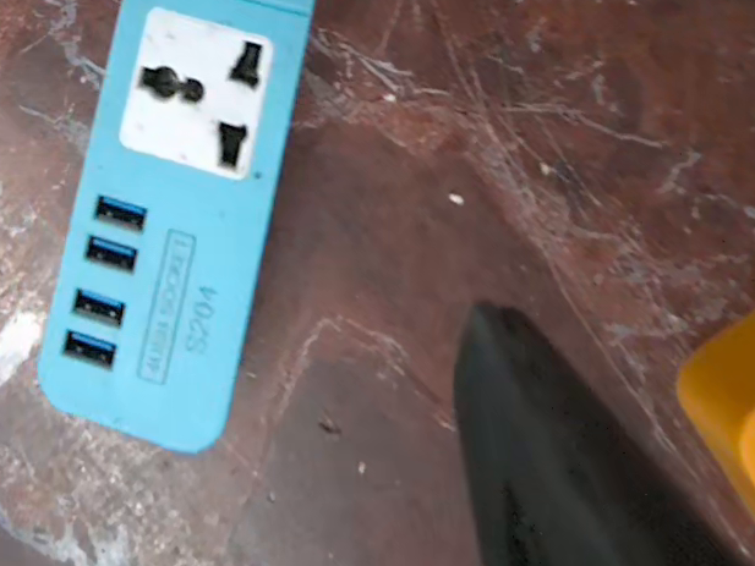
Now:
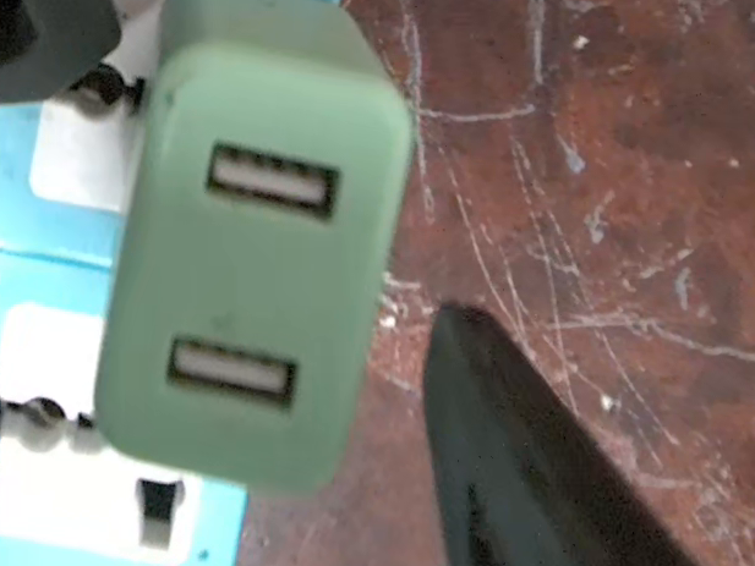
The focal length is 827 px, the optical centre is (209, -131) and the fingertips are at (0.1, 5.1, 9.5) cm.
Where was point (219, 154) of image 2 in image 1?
out of view
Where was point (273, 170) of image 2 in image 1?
out of view
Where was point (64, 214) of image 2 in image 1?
out of view
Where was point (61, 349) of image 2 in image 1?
[179, 37]
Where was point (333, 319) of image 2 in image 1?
out of view
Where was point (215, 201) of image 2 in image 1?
out of view
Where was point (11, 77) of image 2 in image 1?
out of view
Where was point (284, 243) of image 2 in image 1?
out of view
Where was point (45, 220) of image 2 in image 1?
out of view
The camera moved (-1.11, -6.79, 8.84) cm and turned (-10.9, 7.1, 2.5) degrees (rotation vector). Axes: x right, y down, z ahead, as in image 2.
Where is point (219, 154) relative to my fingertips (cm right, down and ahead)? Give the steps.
Same point in image 1: out of view, so can't triangulate
Depth ≈ 7.9 cm
Right of the camera ≈ 0.1 cm
Down from the camera ≈ 2.5 cm
Offset = (right, down, depth) − fingertips = (0.1, 2.5, 7.9) − (0.1, 5.1, 9.5) = (0.0, -2.6, -1.6) cm
Would closing now pinch that exact spot? no
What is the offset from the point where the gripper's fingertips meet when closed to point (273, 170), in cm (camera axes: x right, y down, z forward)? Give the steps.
Same point in image 1: out of view, so can't triangulate
Depth ≈ 7.9 cm
Right of the camera ≈ 0.6 cm
Down from the camera ≈ 2.7 cm
Offset = (right, down, depth) − fingertips = (0.6, 2.7, 7.9) − (0.1, 5.1, 9.5) = (0.5, -2.4, -1.6) cm
Would closing now pinch that exact spot? no
